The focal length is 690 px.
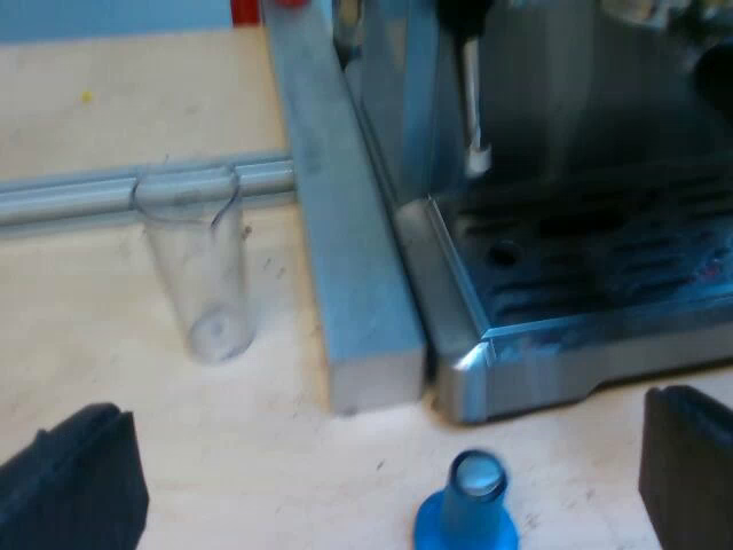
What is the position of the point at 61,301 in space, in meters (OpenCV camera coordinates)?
(-0.195, 0.006, 0.434)

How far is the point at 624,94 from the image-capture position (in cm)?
40.2

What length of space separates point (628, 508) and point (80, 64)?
1.846ft

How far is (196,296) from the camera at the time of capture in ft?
1.200

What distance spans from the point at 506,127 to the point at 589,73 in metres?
0.052

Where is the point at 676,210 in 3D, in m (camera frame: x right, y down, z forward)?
(0.179, -0.049, 0.418)

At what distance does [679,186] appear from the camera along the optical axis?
43.2 centimetres

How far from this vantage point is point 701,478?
9.8 cm

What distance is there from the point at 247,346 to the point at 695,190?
0.288 meters

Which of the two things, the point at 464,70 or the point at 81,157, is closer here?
the point at 464,70

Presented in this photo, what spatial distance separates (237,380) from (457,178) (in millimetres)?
177

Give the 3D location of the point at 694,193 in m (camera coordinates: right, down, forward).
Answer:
(0.195, -0.061, 0.428)

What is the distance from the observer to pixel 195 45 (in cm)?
64.3

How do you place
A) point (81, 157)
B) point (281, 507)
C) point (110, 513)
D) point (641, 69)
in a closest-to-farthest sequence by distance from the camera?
point (110, 513) → point (281, 507) → point (641, 69) → point (81, 157)

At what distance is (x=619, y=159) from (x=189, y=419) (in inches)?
11.90

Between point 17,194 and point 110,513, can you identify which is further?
point 17,194

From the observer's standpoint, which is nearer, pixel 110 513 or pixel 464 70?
pixel 110 513

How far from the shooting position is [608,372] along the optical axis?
1.225 feet

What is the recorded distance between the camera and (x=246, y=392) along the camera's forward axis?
391 mm

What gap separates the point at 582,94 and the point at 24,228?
367 mm

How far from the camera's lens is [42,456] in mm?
97

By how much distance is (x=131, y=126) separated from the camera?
0.557 m

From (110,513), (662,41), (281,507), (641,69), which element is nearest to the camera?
(110,513)
